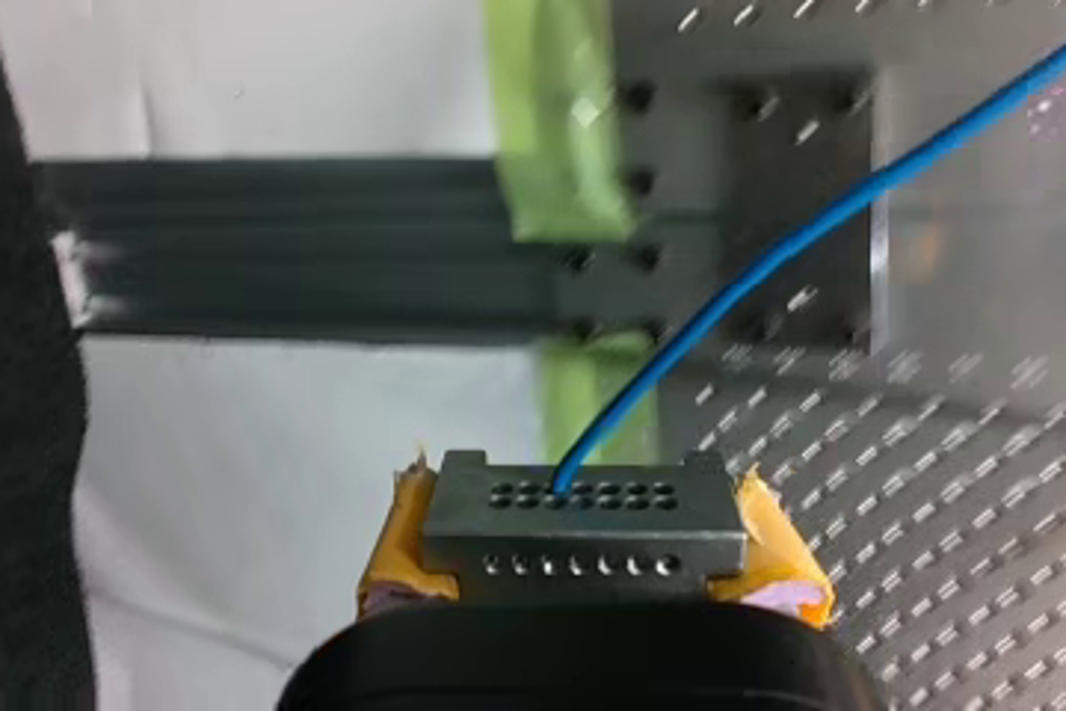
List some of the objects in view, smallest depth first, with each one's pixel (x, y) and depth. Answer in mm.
- black metal plate: [753, 158], 315 mm
- green tape: [549, 60], 334 mm
- green tape: [575, 380], 371 mm

